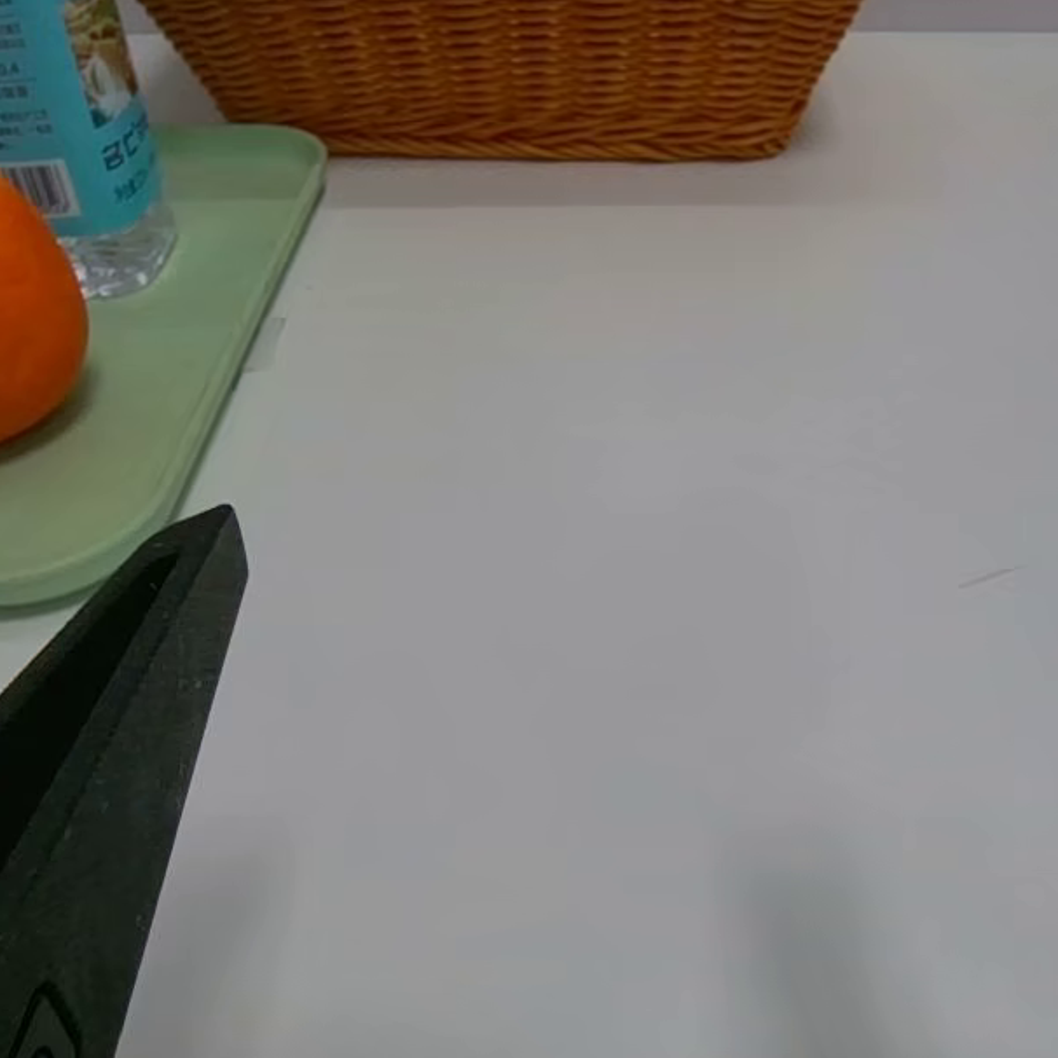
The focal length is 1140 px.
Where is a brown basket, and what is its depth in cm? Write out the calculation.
Location: (501, 56)
Endpoints: (184, 57), (828, 57)
Apparent size = 828 - 184 = 644 px
Physical size ≈ 24.0 cm
Depth = focal length × physical size / apparent size = 1140 × 24.0 / 644 = 42.5 cm
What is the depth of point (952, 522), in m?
0.29
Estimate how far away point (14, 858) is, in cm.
8.1
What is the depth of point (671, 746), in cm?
23.1
